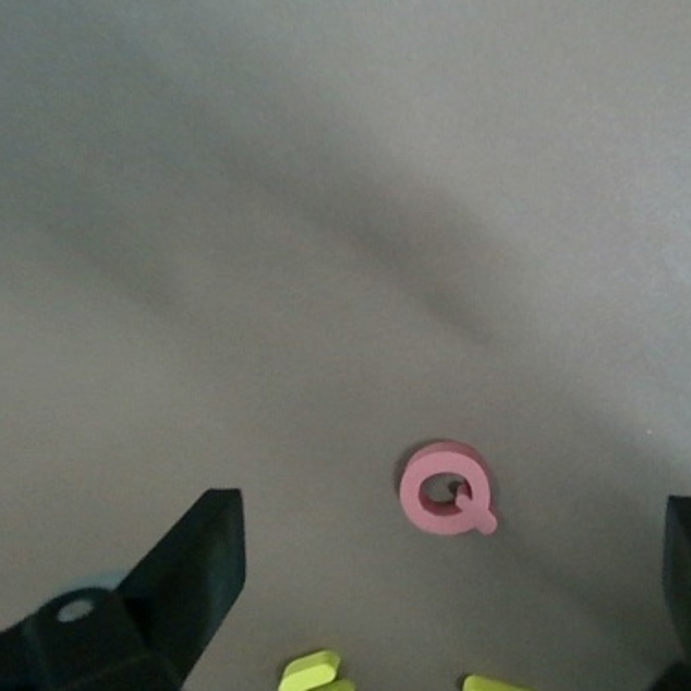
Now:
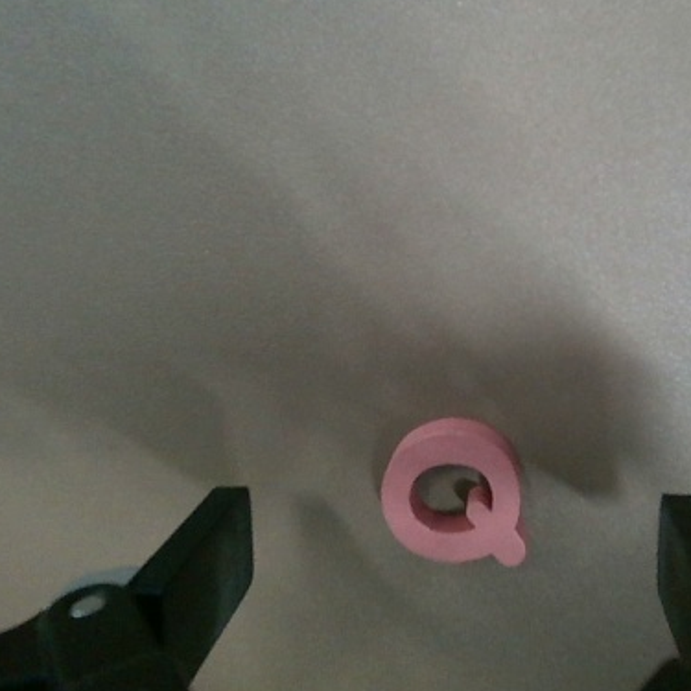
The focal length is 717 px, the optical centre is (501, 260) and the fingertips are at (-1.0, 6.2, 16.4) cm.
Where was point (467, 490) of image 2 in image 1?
[456, 488]
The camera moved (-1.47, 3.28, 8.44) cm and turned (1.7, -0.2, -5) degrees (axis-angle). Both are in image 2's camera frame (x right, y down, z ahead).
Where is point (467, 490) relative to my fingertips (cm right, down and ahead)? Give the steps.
Same point in image 1: (456, 488)
Lens distortion: small
Corrected for the turn = (456, 488) rotated by (-1.7, 0.2, 5) degrees = (437, 507)
Parallax in x = 437 − 467 = -30 px
Pixels from centre = 437 − 501 = -64 px
Depth = (focal length × move right − pixels from centre × move ahead) ÷ parallax = (717 × (-1.47) − (-64) × 8.44) ÷ (-30) = (-1053.99 − (-540.16)) ÷ (-30) = -513.83 ÷ (-30) = 17.1 cm
Right of the camera = (x − centre x) × depth ÷ focal length = (467 − 501) × 17.1 ÷ 717 = -0.8 cm
Down from the camera = (y − centre y) × depth ÷ focal length = (490 − 260) × 17.1 ÷ 717 = 5.5 cm
From the fingertips = (right, down, depth) − fingertips = (-0.8, 5.5, 17.1) − (-1.0, 6.2, 16.4) = (0.2, -0.7, 0.7) cm
Between the fingers? maybe
